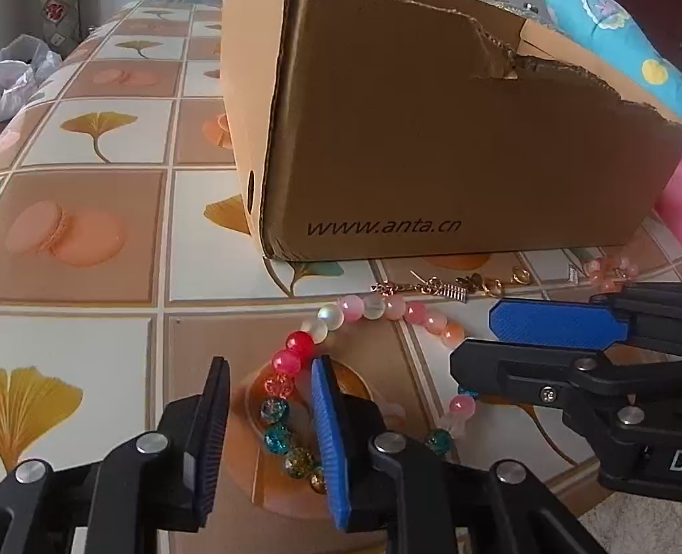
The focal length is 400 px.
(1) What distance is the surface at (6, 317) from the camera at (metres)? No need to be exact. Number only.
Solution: 0.12
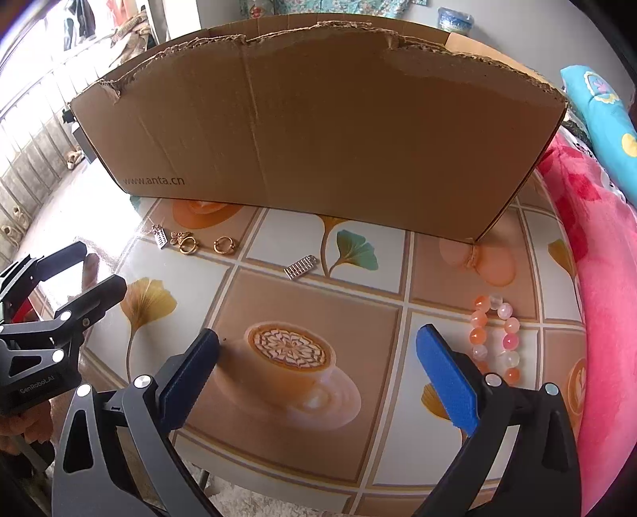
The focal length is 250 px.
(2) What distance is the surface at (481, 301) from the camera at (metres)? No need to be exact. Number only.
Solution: 0.12
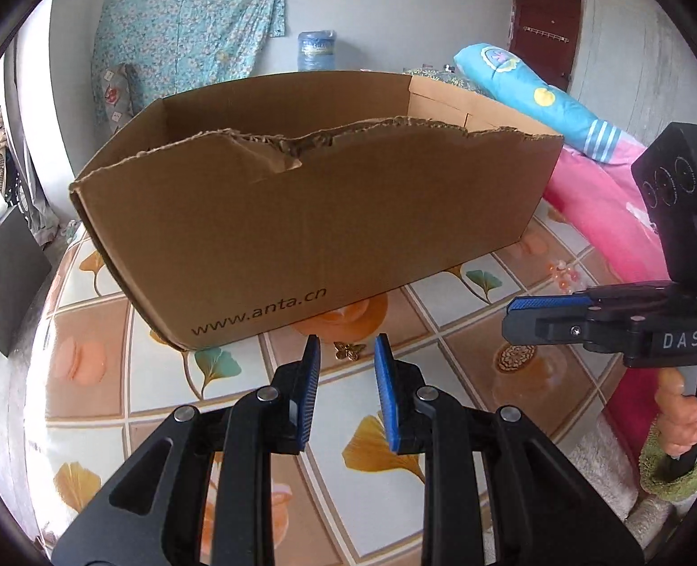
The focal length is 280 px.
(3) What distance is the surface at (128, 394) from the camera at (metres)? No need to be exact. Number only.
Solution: 0.11
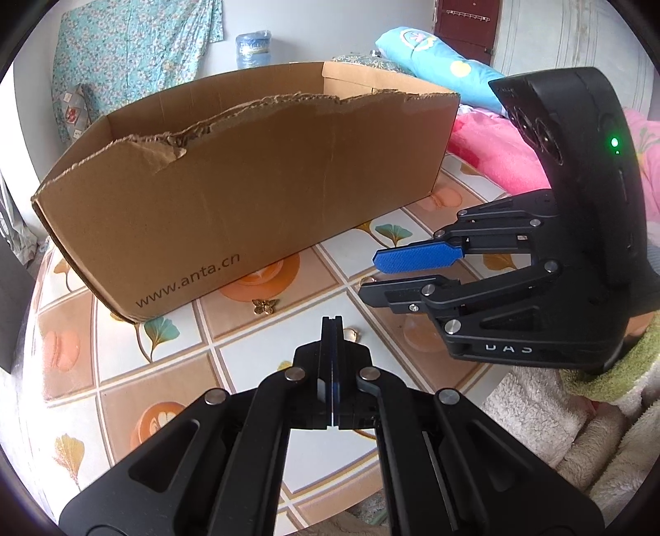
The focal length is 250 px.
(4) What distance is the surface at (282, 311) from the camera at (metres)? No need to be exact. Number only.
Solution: 0.15
